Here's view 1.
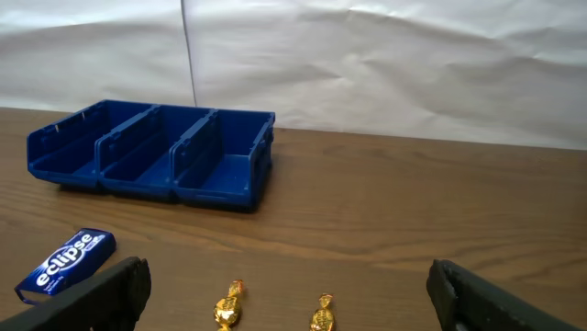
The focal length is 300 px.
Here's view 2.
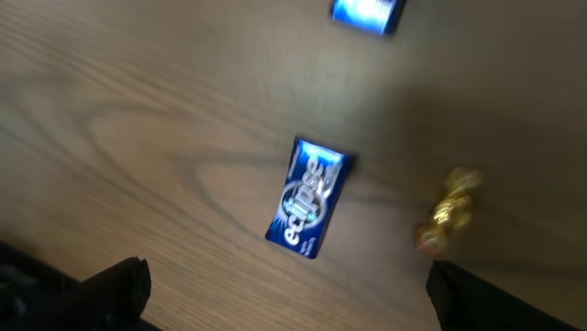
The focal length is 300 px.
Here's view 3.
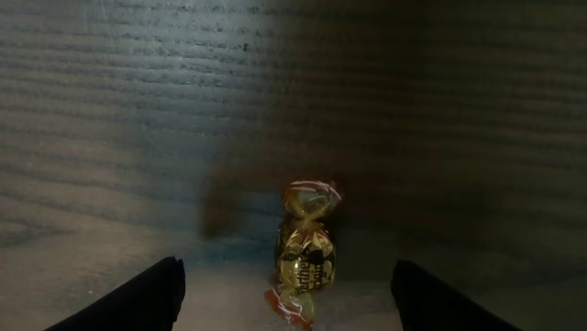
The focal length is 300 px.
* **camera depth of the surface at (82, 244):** 11 cm
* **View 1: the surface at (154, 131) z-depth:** 48 cm
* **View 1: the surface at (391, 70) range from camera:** 54 cm
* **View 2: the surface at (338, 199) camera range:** 21 cm
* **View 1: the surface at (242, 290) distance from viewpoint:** 28 cm
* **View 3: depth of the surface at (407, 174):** 10 cm
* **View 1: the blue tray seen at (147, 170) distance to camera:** 46 cm
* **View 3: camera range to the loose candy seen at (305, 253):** 10 cm
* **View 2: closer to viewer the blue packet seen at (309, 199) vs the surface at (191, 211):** the blue packet seen at (309, 199)
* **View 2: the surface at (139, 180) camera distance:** 25 cm
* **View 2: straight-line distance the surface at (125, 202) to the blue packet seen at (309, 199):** 17 cm
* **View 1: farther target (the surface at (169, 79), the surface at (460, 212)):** the surface at (169, 79)
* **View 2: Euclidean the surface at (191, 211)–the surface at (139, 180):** 5 cm
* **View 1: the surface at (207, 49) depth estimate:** 56 cm
